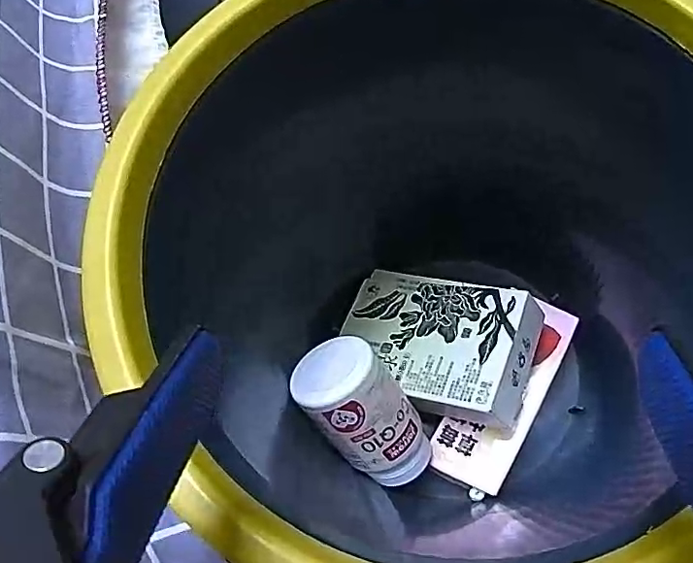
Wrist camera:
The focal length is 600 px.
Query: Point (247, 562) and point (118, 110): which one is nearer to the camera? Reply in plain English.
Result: Point (247, 562), by the look of it.
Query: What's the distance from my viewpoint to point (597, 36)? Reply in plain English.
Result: Looks like 7.9 inches.
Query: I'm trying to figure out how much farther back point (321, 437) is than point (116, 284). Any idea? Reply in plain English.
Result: 5.8 inches, approximately.
